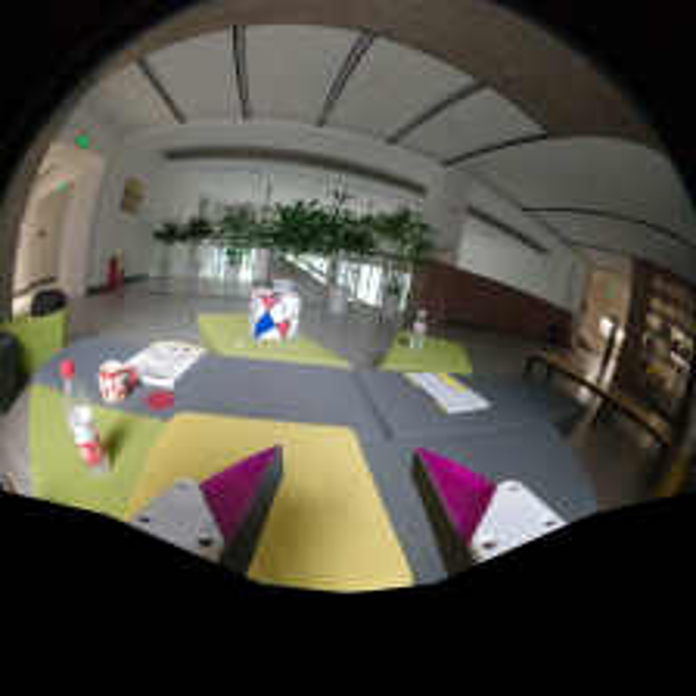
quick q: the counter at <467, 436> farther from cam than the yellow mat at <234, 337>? no
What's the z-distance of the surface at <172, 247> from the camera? roughly 5.50 meters
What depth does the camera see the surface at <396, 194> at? roughly 5.99 meters
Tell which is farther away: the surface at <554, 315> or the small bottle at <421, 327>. the surface at <554, 315>
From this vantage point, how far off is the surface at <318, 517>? roughly 0.37 meters
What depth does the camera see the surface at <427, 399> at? roughly 0.95 meters
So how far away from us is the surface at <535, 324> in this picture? roughly 6.13 meters
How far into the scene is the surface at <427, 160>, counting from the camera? roughly 3.91 meters
